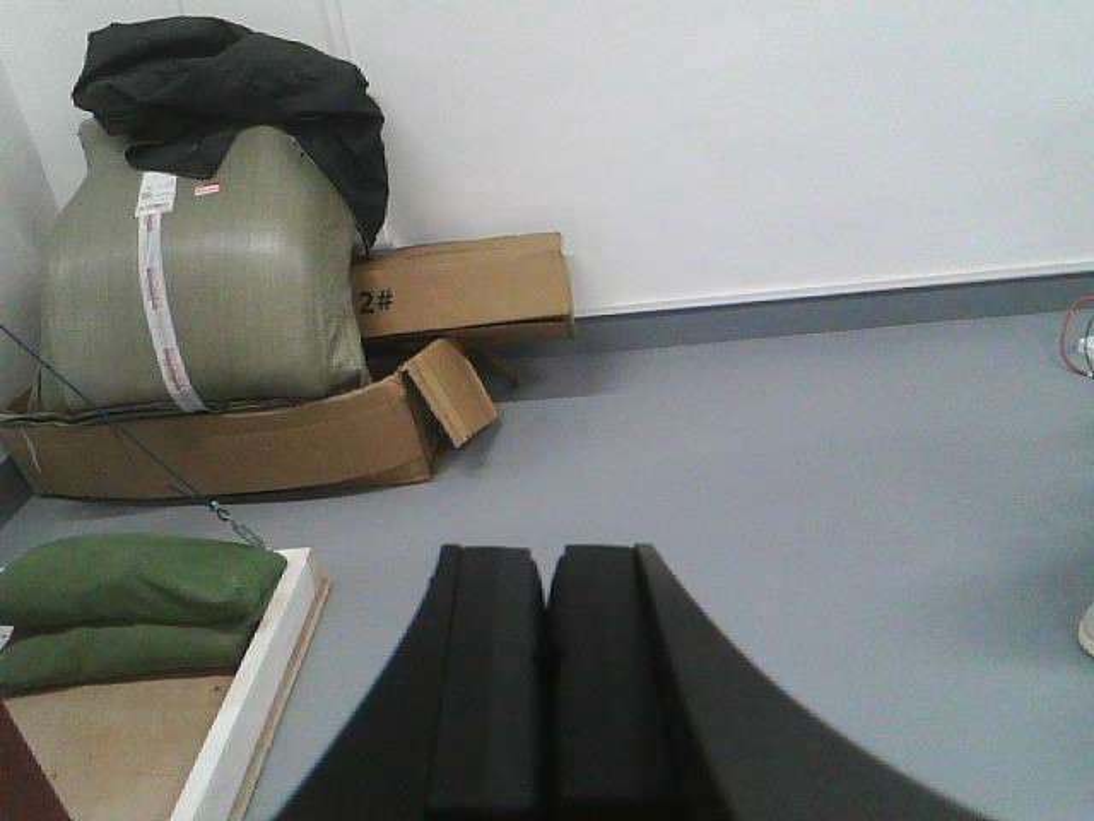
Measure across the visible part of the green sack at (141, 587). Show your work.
Physical span ≈ 14.2 cm
Endpoints: (140, 534), (143, 621)
Span in the image = √((143 - 140)² + (621 - 534)²) = 87 px
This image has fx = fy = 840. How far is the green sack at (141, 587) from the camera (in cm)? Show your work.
Depth = focal length × physical span / span in the image = 840 × 14.2 / 87 = 137.1 cm
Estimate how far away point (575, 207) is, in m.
2.069
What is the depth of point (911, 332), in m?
2.120
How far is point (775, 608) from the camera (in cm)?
136.6
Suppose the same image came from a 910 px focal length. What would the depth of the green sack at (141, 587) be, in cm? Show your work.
Depth = focal length × physical span / span in the image = 910 × 14.2 / 87 = 148.5 cm
